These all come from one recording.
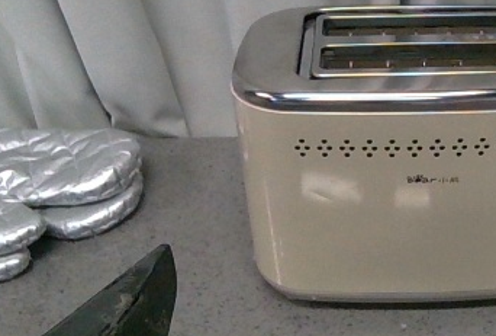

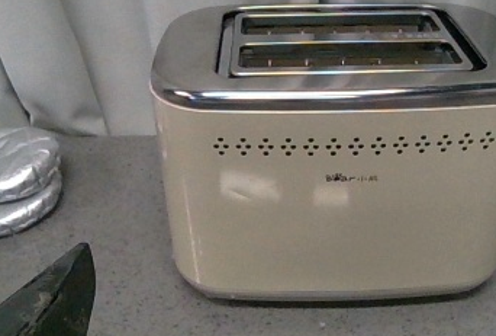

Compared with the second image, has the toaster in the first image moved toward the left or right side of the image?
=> right
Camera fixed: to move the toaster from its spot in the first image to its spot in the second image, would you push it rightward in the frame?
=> no
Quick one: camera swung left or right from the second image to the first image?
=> left
